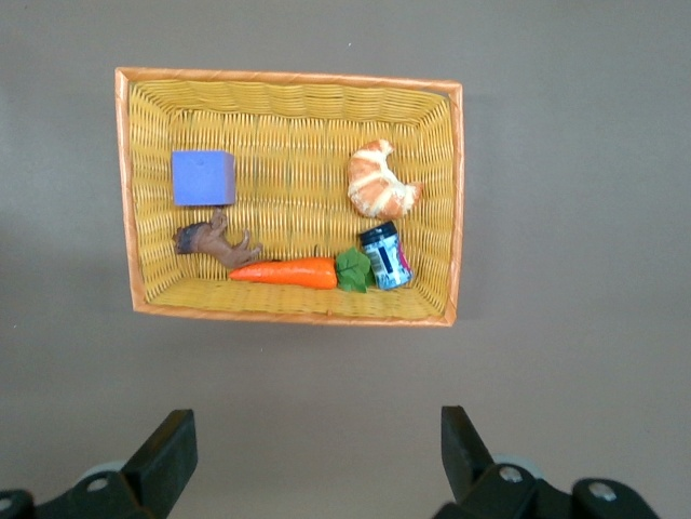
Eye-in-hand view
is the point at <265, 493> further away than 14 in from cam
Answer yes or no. Yes
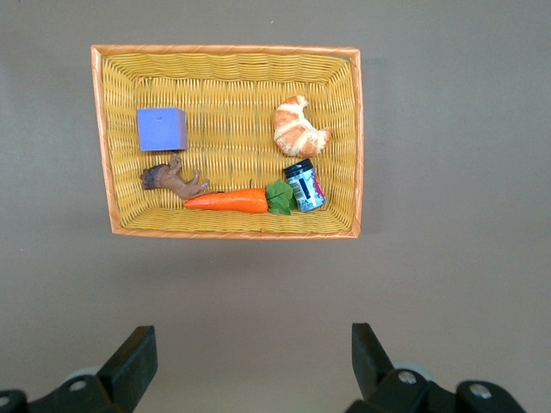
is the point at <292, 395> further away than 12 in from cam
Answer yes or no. Yes
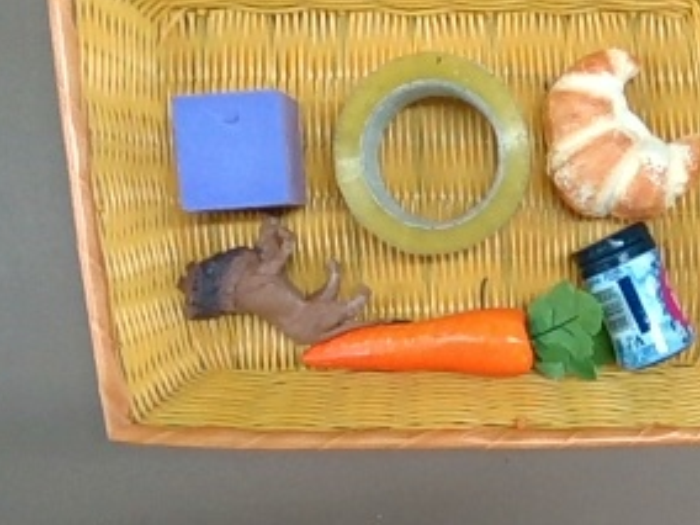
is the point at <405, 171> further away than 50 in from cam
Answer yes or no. No
